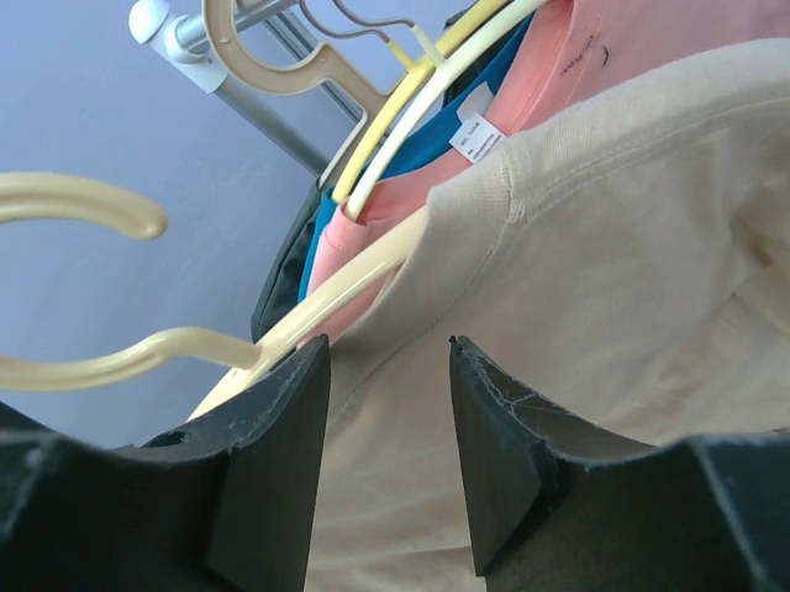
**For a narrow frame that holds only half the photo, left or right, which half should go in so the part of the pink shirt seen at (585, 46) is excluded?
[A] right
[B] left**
B

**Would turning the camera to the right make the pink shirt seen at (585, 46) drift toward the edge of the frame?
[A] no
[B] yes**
A

